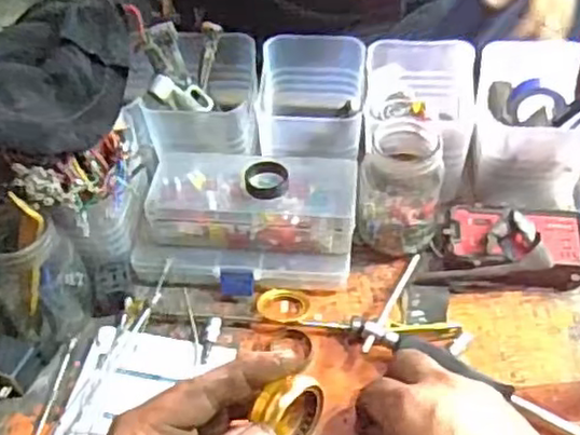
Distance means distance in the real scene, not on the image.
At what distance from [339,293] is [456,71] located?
21.6 centimetres

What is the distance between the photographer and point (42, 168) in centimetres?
49.3

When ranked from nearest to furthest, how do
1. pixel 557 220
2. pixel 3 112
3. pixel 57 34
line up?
1. pixel 3 112
2. pixel 57 34
3. pixel 557 220

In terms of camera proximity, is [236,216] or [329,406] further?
[236,216]

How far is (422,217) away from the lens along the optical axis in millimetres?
559

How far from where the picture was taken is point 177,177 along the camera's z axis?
1.940 feet

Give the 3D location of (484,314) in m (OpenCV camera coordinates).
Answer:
(0.148, 0.074, 0.554)

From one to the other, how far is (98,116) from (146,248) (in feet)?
0.393

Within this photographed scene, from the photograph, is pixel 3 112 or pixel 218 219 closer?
pixel 3 112

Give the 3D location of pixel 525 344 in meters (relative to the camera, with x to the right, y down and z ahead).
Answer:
(0.173, 0.094, 0.533)

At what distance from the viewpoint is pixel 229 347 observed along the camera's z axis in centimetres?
54.3

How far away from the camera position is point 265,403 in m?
0.353

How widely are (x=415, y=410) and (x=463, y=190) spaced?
10.49 inches

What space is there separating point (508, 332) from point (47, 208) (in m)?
0.346

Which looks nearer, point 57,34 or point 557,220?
point 57,34

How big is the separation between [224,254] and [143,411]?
0.227 m

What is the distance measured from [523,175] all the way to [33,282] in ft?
1.268

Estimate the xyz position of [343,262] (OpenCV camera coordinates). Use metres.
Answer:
(0.042, 0.035, 0.566)

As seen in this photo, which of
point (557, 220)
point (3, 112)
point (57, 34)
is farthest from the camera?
point (557, 220)

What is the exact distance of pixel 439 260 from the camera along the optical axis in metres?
0.588

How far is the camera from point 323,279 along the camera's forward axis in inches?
22.44

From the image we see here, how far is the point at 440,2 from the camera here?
2.873ft

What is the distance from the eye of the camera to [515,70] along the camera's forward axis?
648 mm
